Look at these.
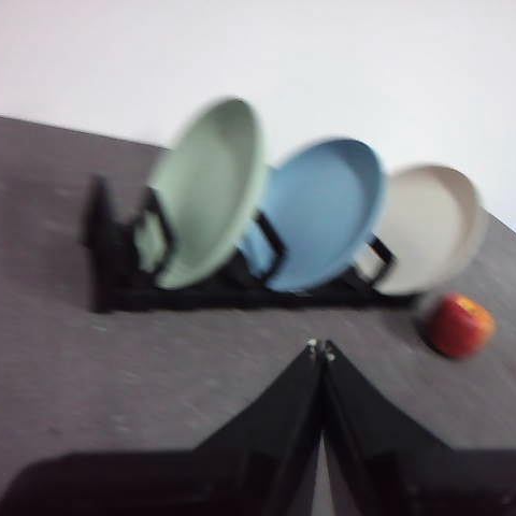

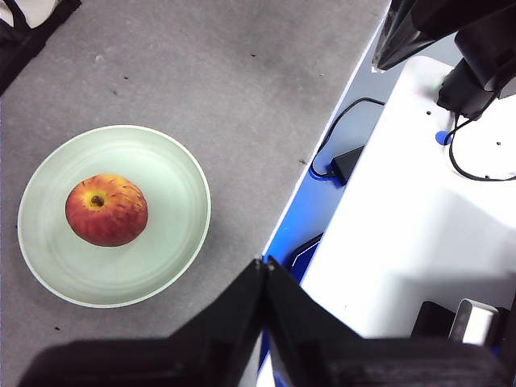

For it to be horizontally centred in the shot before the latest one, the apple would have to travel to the left.
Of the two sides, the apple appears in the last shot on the left.
